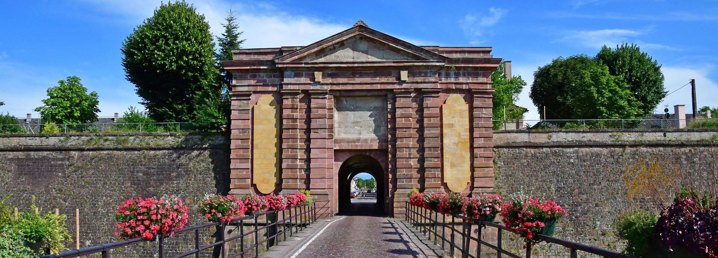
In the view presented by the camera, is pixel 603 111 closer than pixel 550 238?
No

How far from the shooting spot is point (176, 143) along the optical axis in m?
27.8

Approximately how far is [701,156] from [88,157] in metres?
30.7

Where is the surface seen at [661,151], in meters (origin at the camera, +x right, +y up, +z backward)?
(14.96, -1.12, -27.02)

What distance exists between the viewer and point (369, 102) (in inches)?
1025

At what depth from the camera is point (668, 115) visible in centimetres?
4897

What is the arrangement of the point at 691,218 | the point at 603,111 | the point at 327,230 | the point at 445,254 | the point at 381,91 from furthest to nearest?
1. the point at 603,111
2. the point at 381,91
3. the point at 327,230
4. the point at 445,254
5. the point at 691,218

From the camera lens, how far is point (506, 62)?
51.0 metres

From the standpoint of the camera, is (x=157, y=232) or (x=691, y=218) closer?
(x=691, y=218)

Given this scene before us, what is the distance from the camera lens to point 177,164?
27.4 m

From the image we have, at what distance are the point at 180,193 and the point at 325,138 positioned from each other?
795 centimetres

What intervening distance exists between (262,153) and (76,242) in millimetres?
8849

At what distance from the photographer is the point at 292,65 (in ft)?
83.1

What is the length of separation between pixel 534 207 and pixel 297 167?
680 inches

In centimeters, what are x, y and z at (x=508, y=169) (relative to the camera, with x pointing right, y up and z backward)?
(737, -198, -2694)

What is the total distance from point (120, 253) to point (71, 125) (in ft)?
27.3

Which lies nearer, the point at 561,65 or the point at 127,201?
the point at 127,201

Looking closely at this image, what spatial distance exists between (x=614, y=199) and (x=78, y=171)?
26516 millimetres

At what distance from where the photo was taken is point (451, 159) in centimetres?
2536

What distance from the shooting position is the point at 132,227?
7.69 metres

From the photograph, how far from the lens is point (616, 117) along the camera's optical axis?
131ft

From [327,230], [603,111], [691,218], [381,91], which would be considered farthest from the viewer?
[603,111]

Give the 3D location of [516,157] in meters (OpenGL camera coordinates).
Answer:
(7.79, -1.42, -27.05)
